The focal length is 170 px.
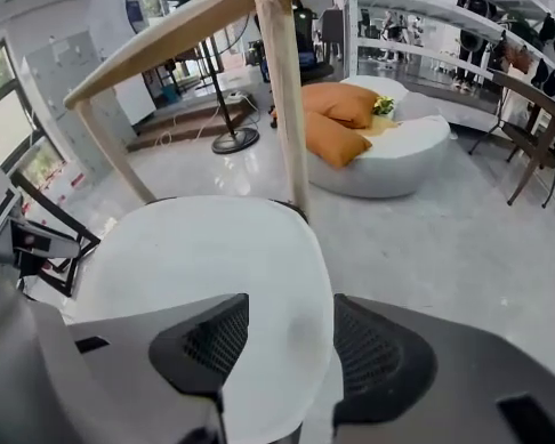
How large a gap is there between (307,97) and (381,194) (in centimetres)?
69.8

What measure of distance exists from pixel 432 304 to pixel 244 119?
7.129 feet

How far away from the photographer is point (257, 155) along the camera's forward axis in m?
1.228

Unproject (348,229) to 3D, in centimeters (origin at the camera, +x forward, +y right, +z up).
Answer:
(71.0, 30.4, -3.7)

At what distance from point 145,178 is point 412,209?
2094 mm

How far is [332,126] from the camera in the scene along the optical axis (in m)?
0.653

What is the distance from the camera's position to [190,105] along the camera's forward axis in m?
2.104

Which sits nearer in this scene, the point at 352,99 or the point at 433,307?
the point at 433,307

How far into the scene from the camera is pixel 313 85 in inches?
37.07

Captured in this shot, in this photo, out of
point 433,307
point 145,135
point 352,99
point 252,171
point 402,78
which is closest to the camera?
point 433,307

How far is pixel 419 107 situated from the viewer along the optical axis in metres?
0.693

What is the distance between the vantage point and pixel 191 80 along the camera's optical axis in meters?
3.531

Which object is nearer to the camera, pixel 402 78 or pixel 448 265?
pixel 448 265

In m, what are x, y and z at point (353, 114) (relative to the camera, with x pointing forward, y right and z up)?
(0.718, 0.371, 0.528)

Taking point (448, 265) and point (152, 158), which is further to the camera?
point (152, 158)

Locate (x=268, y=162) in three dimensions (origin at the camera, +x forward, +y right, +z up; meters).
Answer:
(1.146, -0.062, 0.405)

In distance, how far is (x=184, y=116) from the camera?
6.302 feet

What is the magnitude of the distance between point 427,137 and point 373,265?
61.9cm

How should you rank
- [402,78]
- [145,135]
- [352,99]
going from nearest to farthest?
[352,99] → [402,78] → [145,135]

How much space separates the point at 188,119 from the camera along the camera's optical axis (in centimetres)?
192.0

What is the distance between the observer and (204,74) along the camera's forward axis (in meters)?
3.845

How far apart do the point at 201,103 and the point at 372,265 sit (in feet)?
8.865

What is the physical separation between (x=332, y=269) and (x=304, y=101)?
909 millimetres
